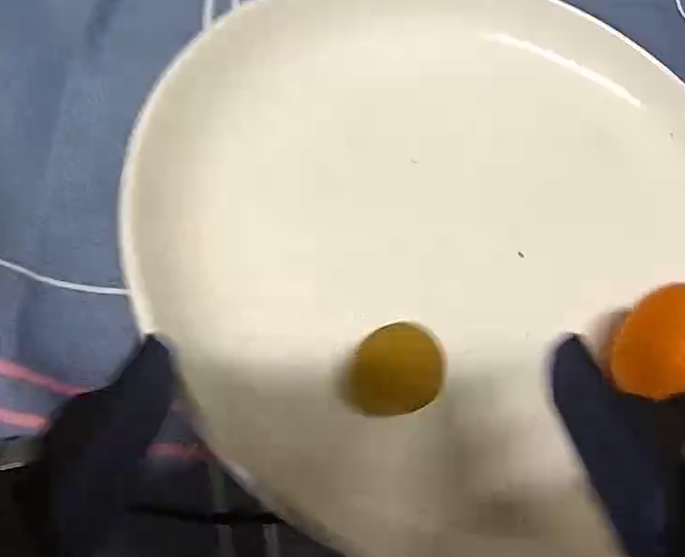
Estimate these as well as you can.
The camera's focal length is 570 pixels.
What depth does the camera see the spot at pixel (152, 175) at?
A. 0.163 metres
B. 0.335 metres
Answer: A.
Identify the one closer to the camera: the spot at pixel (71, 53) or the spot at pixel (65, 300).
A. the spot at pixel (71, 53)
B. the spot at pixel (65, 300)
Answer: B.
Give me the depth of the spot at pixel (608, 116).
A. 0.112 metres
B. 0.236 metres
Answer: B.
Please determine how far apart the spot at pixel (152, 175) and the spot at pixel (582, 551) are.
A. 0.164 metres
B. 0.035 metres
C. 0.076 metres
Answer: A.
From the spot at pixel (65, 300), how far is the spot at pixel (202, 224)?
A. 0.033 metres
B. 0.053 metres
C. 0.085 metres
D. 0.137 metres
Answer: B.
